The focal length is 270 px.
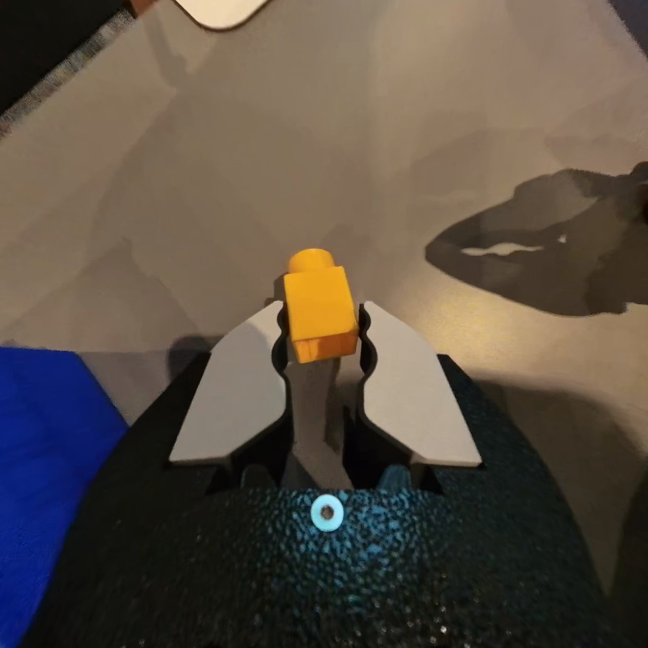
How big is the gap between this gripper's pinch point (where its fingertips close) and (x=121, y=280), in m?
0.16

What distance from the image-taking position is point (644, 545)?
6.69 inches

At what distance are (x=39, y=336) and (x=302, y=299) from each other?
8.39 inches

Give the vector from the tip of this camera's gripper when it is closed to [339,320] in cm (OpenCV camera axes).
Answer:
(0.7, 0.8, -1.9)

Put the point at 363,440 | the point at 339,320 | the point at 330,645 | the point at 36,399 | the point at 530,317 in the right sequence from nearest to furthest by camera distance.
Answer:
the point at 330,645, the point at 363,440, the point at 339,320, the point at 36,399, the point at 530,317

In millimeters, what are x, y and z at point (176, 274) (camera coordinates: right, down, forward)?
(-108, -36, 199)

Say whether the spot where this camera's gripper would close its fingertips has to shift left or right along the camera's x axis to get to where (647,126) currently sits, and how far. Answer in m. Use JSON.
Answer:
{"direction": "right", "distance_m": 0.223}

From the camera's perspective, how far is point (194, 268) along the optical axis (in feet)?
0.65

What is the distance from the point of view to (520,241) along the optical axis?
0.19 metres

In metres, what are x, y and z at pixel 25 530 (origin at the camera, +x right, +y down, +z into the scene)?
(-0.116, 0.080, 0.105)

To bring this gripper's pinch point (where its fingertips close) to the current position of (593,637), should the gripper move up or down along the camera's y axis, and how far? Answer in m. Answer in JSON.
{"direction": "down", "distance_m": 0.055}

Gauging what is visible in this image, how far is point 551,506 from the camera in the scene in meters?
0.06

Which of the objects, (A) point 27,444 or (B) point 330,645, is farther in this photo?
(A) point 27,444

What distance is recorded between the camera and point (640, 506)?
0.563 feet

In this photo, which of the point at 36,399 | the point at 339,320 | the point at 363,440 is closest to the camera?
the point at 363,440

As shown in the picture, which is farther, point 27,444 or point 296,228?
point 296,228

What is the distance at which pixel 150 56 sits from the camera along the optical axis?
212 millimetres

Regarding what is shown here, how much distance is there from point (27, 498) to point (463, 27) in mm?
379

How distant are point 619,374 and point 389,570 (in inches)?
8.97

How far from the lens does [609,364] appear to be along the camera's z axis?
0.587ft

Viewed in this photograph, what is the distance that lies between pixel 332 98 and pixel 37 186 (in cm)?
23.6

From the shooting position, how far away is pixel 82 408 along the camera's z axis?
0.17m

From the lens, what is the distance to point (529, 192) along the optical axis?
0.19 m

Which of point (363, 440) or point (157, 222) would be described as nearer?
point (363, 440)

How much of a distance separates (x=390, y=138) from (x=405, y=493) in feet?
0.74

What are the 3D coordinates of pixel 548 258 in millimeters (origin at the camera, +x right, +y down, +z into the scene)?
(154, -45, 186)

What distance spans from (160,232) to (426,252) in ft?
0.64
